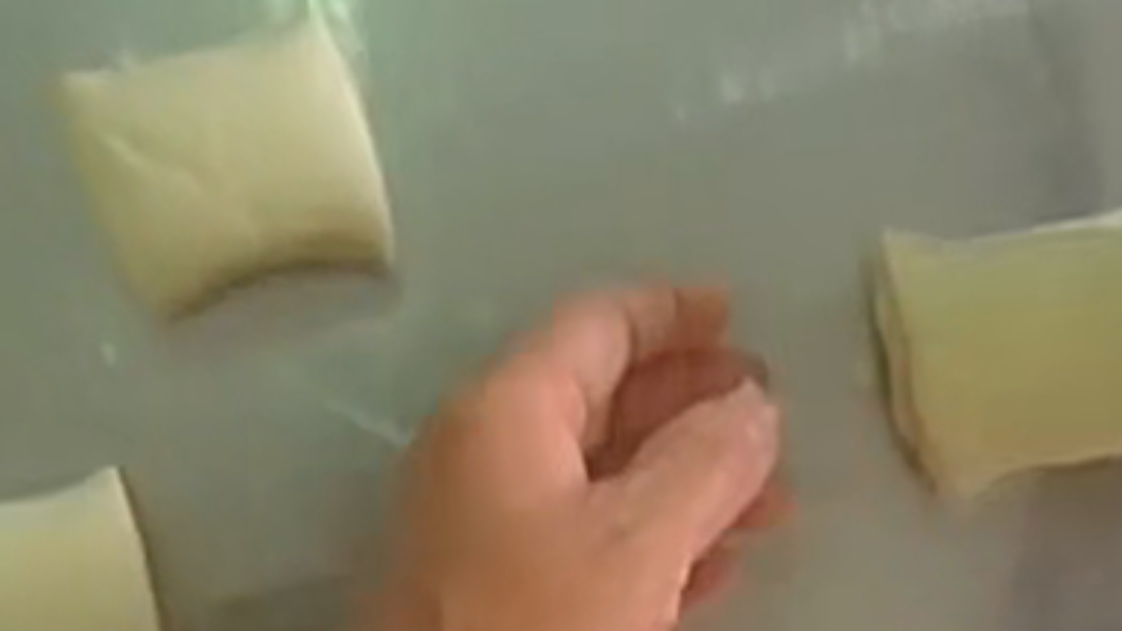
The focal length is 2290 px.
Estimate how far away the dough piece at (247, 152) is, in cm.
53.3
